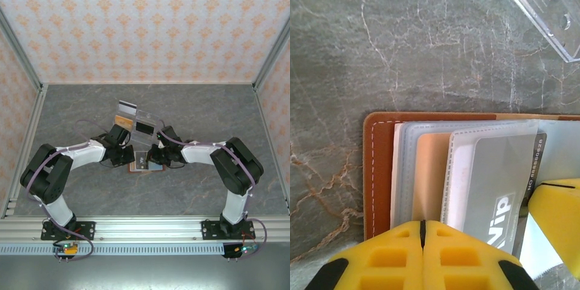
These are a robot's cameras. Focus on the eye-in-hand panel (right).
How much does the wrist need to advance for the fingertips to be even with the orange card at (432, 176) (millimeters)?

The orange card at (432, 176): 8 millimeters.

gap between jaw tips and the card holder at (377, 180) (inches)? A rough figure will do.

1 inch from the fingertips.

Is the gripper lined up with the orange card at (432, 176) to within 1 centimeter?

no

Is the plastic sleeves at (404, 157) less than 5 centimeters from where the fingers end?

yes

